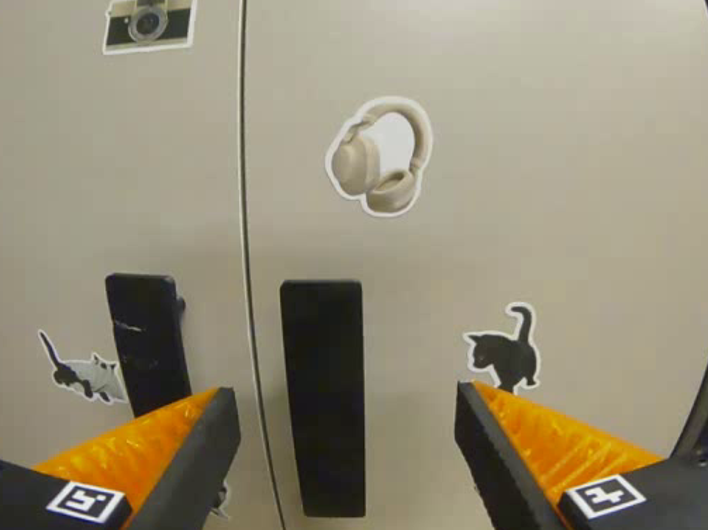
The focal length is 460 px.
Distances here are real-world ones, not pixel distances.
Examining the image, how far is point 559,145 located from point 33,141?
255 millimetres

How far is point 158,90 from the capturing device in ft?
0.570

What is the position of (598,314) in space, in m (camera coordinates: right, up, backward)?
(0.118, -0.032, -0.196)

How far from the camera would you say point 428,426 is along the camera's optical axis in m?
0.210

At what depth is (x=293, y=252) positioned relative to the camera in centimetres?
19.0

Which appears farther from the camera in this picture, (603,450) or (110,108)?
(110,108)

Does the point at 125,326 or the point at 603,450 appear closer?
the point at 603,450

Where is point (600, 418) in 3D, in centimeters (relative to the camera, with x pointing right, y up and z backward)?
(13.3, -10.2, -21.0)

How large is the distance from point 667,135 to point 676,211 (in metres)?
0.043

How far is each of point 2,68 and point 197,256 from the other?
0.554ft

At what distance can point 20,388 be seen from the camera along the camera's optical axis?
0.210 m

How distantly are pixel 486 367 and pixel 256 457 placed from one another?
4.97 inches

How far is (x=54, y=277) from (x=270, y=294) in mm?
114

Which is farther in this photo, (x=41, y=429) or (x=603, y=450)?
(x=41, y=429)

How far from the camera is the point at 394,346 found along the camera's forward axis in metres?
0.199

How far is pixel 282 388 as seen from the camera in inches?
7.97

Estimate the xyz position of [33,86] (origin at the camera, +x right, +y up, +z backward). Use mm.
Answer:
(-167, 96, -171)

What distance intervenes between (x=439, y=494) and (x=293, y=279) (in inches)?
6.42

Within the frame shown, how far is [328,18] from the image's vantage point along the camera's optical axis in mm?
167

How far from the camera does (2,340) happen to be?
20.3 cm

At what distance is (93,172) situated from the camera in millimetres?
181
